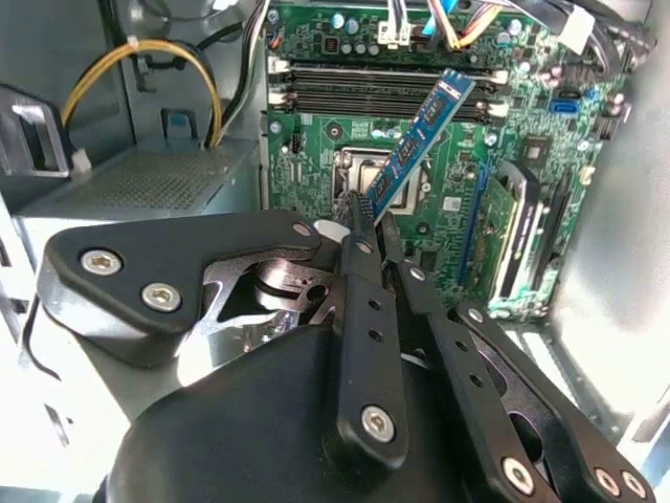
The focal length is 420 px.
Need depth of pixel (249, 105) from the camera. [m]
0.308 m

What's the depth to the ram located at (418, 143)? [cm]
15.4 cm

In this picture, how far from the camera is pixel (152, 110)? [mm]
315 mm

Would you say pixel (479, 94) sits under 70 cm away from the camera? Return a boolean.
true

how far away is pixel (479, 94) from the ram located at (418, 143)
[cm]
15.6 cm

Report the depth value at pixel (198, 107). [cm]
31.2 cm

